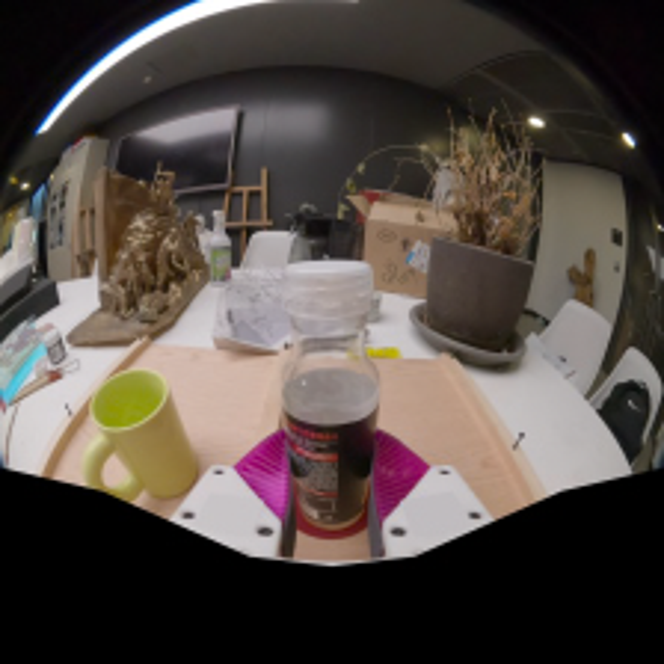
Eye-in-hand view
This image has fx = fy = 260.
Query: Where in the image do you see a cardboard box, and how far from the camera (in millimeters)?
Result: (401, 232), 679 millimeters
Query: Depth estimate for the light wooden board near (452, 404), please. Reply in plain English.
Result: Roughly 317 millimeters.
Query: Locate a crumpled white bag with one point.
Result: (253, 309)
Query: Is a yellow-green mug visible? Yes or no?
Result: Yes
